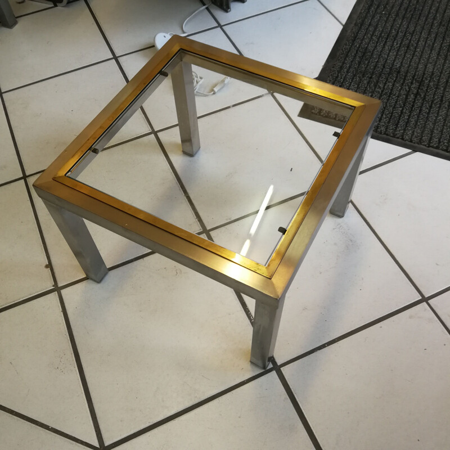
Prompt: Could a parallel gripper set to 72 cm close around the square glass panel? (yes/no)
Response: Yes

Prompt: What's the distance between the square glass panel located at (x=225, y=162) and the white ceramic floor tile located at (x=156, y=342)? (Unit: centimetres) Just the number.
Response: 36

